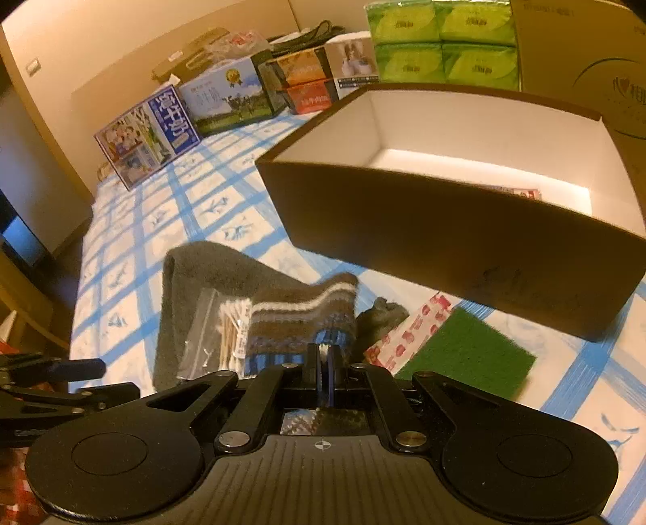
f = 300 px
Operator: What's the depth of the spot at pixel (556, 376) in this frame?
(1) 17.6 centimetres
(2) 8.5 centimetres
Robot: 1
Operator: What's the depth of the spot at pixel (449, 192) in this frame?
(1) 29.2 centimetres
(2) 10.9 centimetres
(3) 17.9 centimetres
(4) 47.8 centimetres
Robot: 3
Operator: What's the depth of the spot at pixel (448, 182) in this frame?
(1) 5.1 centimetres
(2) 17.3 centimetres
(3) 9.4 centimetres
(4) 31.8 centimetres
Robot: 2
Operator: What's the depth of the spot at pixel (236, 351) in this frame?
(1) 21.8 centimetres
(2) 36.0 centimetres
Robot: 1
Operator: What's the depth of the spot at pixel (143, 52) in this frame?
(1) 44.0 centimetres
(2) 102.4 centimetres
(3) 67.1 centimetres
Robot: 2
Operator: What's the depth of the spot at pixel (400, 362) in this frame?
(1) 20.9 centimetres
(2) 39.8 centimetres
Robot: 1
